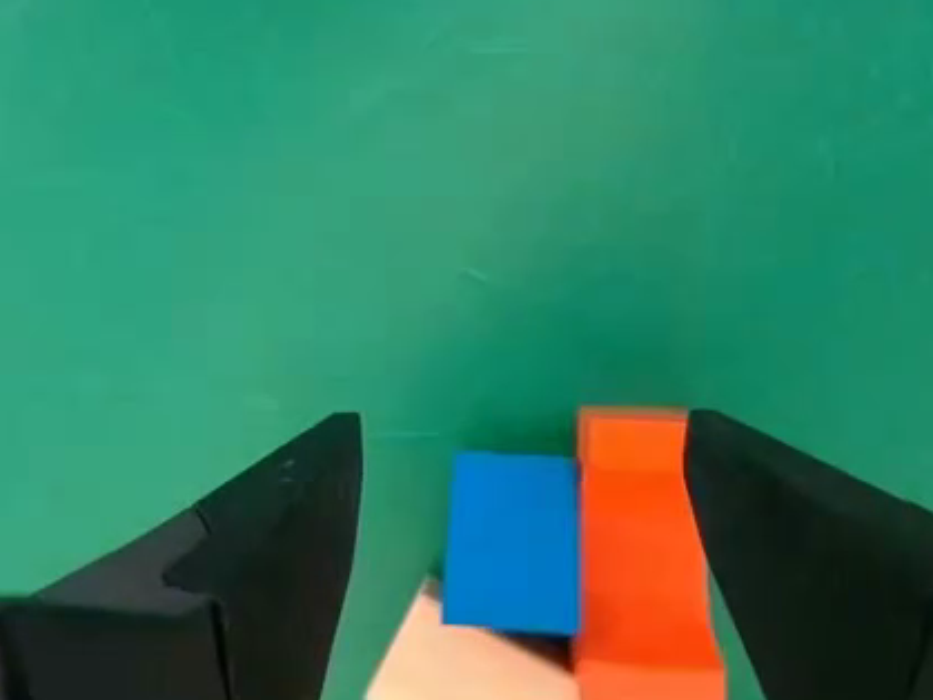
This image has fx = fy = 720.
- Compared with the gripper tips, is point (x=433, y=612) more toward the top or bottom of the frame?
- Point (x=433, y=612) is nearer the bottom of the frame than the gripper tips.
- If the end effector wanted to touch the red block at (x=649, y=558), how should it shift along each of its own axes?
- 31 mm to the right, 49 mm down and 35 mm forward to get there.
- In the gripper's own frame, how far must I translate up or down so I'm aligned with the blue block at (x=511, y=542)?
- For the arm to point straight at the blue block at (x=511, y=542), its up/down shift in the gripper frame is 44 mm down.
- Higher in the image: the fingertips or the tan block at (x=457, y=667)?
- In the image, the fingertips appear higher than the tan block at (x=457, y=667).
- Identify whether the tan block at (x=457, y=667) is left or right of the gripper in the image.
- That's left.
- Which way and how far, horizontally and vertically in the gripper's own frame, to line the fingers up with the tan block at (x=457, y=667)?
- To center the tan block at (x=457, y=667) on the tool axis, the gripper moves 11 mm to the left and 74 mm down.
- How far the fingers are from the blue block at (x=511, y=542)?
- Something like 55 mm.
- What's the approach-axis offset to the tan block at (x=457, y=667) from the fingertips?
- Looks like 29 mm.
